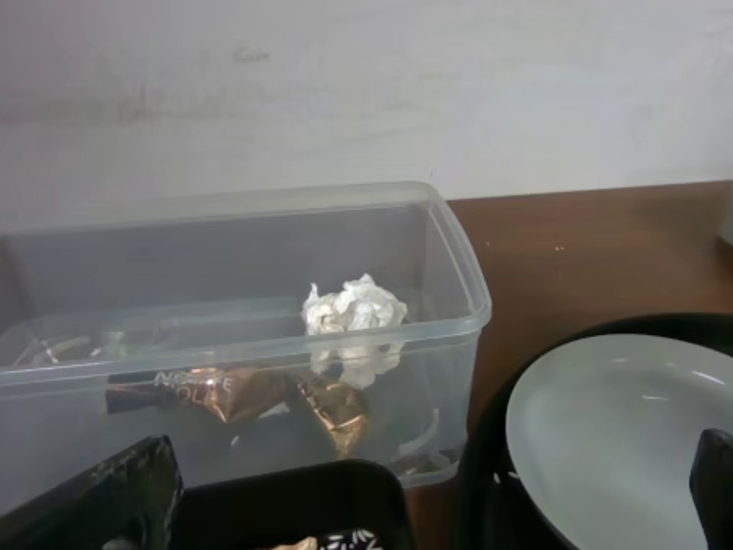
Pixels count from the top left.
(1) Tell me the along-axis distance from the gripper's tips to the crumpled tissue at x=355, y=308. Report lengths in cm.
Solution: ~24.9 centimetres
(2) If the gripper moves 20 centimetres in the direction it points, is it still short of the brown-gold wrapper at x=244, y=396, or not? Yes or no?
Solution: No
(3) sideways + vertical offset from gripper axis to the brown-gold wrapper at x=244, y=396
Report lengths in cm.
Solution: Left by 9.1 centimetres, then down by 8.7 centimetres
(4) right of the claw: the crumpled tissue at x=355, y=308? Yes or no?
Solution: No
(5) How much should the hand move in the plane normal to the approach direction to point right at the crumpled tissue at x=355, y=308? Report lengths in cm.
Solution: Left by 5.9 centimetres, then down by 11.1 centimetres
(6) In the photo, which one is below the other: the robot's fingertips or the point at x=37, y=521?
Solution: The point at x=37, y=521
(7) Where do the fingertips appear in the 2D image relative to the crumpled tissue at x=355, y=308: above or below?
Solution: Below
